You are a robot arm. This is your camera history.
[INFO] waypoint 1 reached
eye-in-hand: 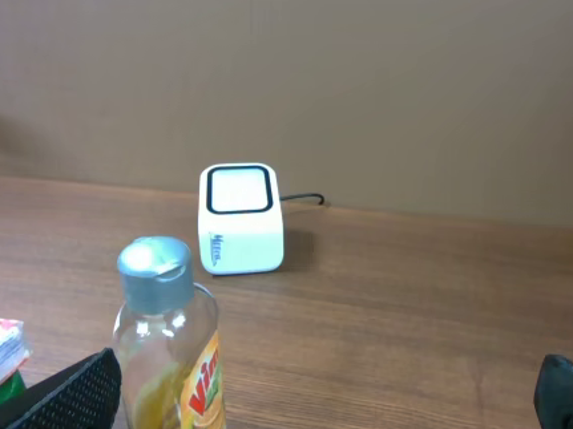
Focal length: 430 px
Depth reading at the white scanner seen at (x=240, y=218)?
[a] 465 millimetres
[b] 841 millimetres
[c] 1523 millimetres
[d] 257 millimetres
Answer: a
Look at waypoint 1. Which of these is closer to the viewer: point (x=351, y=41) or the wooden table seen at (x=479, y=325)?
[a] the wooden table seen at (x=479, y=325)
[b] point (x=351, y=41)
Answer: a
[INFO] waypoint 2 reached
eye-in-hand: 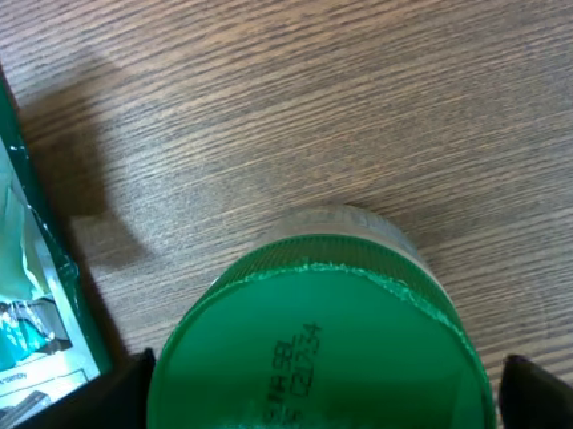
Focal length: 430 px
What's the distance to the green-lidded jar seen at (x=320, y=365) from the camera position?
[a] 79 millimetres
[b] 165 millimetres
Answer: a
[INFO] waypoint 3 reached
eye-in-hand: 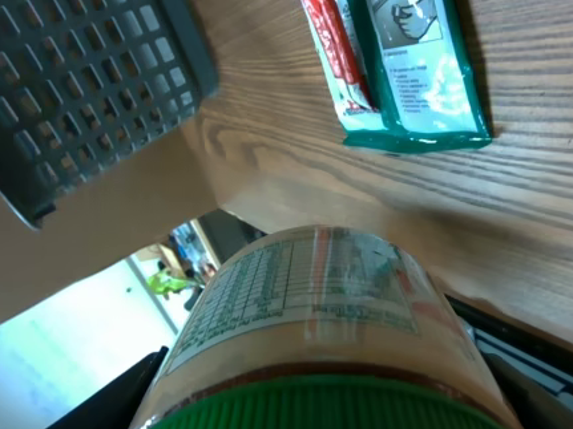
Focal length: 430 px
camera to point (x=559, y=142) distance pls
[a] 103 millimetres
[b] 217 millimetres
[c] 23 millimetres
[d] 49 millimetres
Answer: b
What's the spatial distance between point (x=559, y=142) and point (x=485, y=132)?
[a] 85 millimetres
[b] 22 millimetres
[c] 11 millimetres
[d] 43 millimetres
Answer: d
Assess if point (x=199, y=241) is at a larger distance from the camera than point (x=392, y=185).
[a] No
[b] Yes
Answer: b
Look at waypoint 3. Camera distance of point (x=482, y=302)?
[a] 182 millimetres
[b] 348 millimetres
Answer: b
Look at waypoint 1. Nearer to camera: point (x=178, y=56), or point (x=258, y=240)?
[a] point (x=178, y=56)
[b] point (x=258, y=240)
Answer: b
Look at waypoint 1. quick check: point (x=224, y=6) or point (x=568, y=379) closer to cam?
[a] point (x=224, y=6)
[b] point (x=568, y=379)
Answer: b
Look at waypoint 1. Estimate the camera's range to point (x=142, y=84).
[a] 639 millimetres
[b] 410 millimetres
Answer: a
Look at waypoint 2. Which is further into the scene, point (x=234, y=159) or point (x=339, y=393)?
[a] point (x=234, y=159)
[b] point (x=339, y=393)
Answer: a
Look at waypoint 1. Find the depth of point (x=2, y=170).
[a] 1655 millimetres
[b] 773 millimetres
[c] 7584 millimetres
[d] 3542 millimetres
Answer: b
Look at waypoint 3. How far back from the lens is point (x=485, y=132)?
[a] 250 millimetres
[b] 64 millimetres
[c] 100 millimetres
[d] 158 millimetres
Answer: a
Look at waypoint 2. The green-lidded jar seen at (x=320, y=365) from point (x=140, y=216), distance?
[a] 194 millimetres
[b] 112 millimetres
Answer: b
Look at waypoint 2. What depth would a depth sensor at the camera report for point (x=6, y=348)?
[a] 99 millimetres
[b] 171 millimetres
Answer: b
